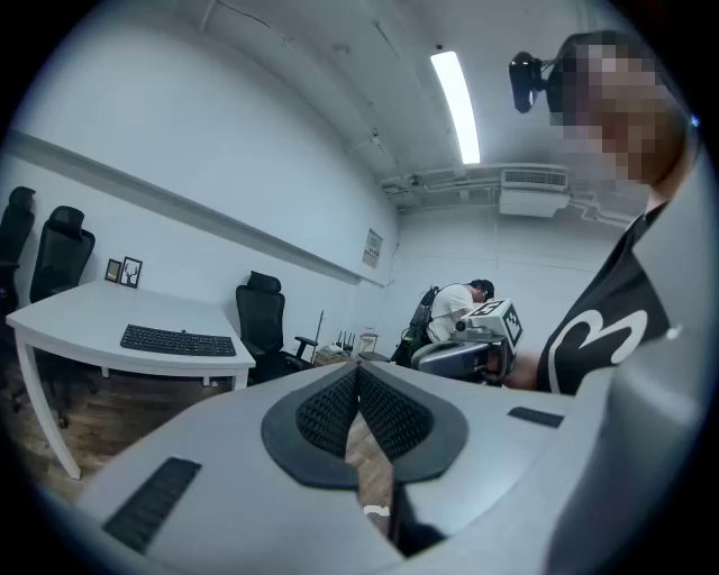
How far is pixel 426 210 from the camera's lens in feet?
9.737

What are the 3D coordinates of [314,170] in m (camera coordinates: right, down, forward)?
(-0.479, -1.233, 1.580)

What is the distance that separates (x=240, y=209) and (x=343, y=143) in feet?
5.313

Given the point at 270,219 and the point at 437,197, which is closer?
the point at 270,219

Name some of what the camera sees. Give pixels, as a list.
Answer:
- keyboard (175, 341)

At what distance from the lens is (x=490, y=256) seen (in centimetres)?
222.7

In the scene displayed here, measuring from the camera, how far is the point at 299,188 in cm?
149.1

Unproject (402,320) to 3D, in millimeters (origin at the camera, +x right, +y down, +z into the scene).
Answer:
(724, 590, 2708)

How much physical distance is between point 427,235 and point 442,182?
939 millimetres

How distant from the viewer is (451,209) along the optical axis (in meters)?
2.700

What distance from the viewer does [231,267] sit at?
1.228m

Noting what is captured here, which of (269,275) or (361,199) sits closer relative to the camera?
(269,275)

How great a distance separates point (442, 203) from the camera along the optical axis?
2.679 meters

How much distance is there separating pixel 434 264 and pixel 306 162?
7.752ft

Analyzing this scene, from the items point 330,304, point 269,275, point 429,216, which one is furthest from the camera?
point 429,216

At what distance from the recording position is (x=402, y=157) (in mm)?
1956

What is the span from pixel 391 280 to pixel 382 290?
25.0 centimetres

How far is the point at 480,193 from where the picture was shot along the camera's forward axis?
2283 mm
